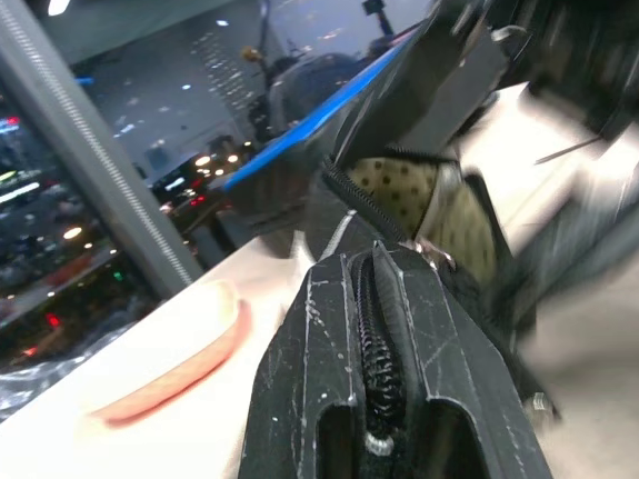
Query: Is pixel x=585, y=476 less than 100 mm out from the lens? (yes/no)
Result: No
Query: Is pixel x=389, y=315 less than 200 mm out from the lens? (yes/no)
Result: Yes
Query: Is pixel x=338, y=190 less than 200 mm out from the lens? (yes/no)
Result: Yes
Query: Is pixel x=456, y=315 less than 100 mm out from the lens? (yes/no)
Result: Yes
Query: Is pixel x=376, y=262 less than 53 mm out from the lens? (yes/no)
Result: No
